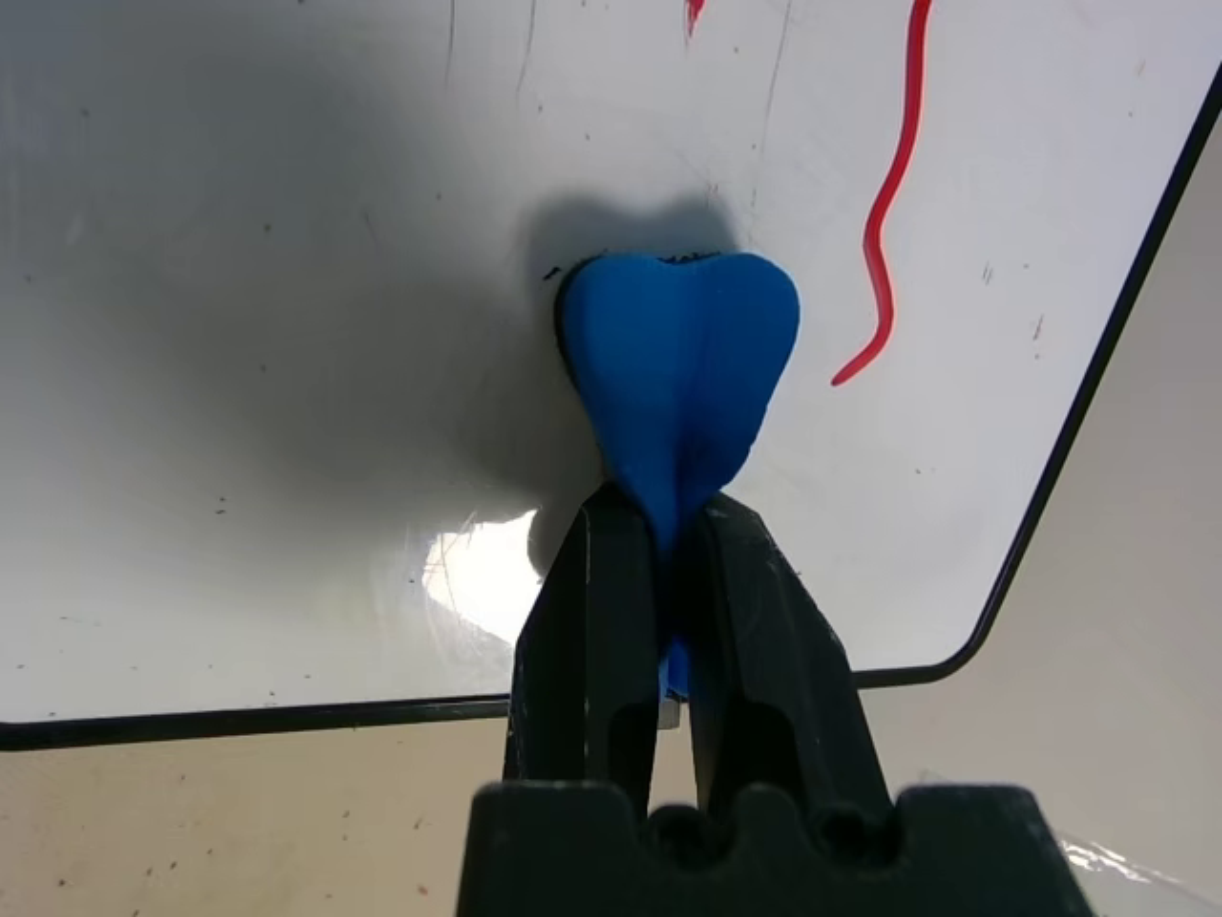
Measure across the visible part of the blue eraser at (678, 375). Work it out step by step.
Real size: about 3.9 cm
Edge pixels: (677, 261), (681, 528)
Size in pixels = sqrt((681 - 677)^2 + (528 - 261)^2) = 267 px
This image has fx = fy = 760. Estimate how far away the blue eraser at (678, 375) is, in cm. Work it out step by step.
Distance = focal length * real size / size in pixels = 760 * 3.9 / 267 = 11.1 cm
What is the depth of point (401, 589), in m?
0.127
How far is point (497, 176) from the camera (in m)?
0.105
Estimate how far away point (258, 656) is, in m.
0.123
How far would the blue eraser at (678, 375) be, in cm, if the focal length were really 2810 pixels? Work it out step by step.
Distance = focal length * real size / size in pixels = 2810 * 3.9 / 267 = 41.0 cm
